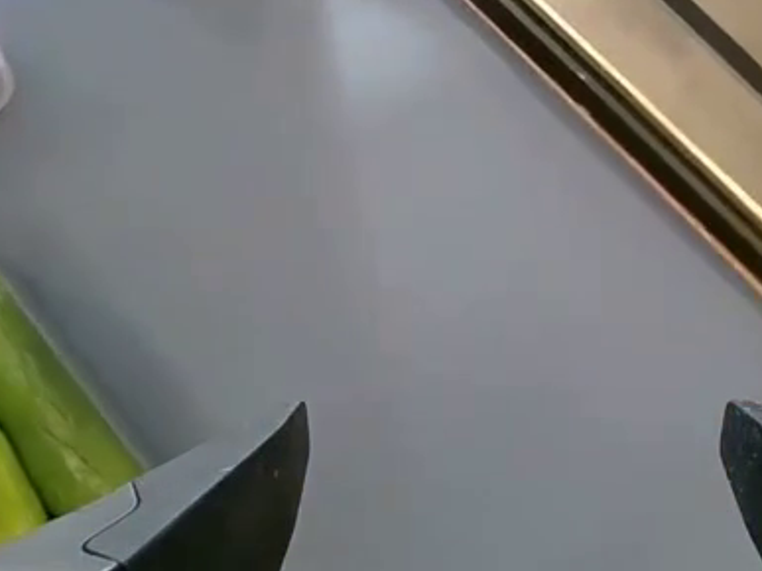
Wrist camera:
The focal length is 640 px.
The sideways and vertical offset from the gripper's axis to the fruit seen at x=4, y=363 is 21 centimetres to the left and 5 centimetres down.
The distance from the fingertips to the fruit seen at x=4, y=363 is 26 centimetres.
